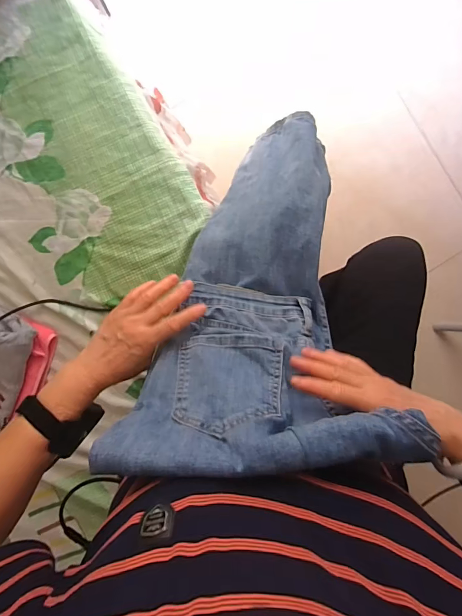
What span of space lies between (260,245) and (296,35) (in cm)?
87.1

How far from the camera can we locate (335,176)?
101.5 centimetres

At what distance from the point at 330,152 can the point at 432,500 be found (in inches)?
34.16

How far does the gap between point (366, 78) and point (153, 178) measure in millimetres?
736

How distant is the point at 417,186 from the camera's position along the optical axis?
0.98m

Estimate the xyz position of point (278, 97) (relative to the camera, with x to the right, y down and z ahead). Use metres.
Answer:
(0.134, -0.593, 0.996)

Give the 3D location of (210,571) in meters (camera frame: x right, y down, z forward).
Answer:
(-0.042, 0.539, 0.724)

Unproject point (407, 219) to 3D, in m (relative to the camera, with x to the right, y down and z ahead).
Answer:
(0.503, -0.251, 1.008)

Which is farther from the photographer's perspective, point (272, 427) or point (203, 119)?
point (203, 119)

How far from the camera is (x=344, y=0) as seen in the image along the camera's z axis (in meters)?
0.98

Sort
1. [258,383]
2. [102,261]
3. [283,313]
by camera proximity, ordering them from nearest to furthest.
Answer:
[258,383] → [283,313] → [102,261]

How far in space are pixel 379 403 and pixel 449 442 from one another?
0.08 metres

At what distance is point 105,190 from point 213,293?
262 millimetres

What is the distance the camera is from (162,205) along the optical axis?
56.8cm

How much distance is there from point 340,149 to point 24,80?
2.520ft

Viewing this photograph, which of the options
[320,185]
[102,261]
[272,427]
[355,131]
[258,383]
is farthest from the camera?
[355,131]

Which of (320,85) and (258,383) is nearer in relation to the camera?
(258,383)

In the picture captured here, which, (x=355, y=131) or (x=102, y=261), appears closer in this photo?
(x=102, y=261)

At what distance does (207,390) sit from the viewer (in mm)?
376

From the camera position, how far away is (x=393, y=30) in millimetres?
972

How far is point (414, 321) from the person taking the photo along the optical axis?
562 mm

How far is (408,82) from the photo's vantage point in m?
0.96

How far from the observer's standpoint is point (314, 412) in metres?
0.38
